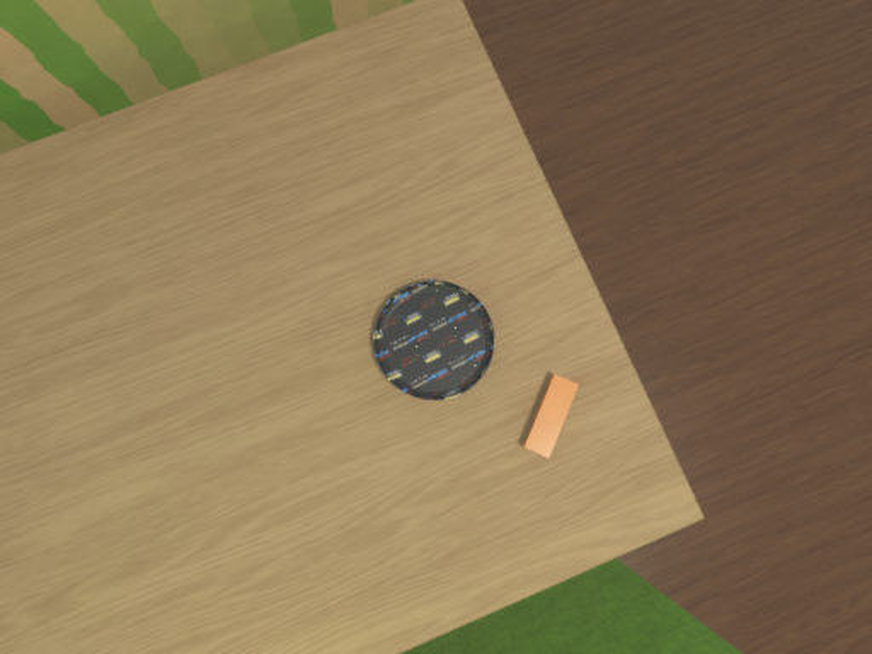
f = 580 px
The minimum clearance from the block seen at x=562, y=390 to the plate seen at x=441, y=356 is 2.8 in.
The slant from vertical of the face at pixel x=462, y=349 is 90°.
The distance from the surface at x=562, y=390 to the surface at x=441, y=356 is 5.7 in.
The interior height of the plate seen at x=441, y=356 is 0.4 in.
